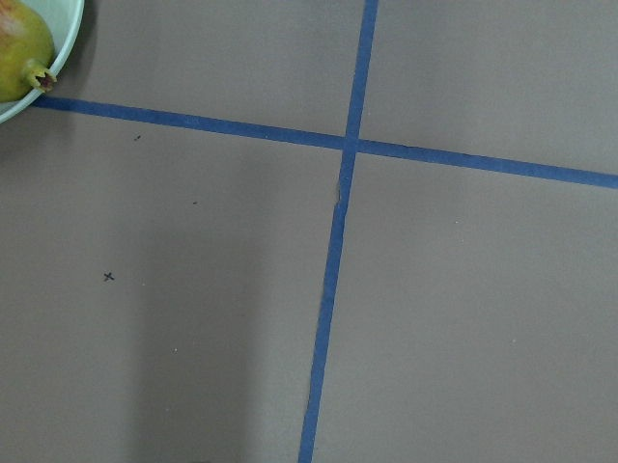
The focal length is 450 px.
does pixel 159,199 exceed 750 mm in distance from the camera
no
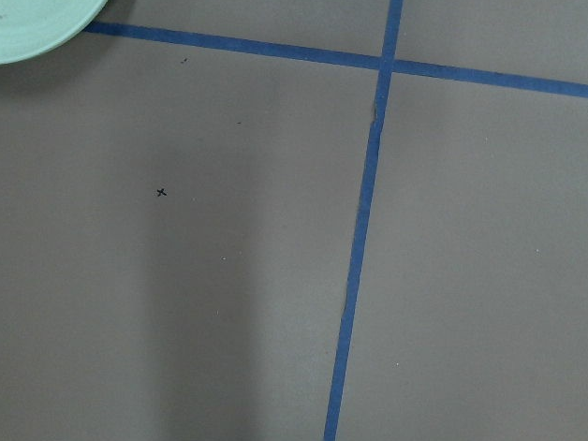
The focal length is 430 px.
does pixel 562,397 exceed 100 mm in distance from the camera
yes
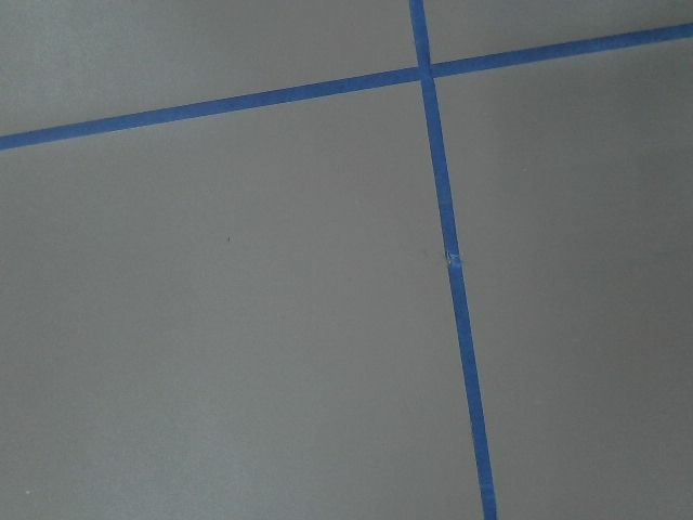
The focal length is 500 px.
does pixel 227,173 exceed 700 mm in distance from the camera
no
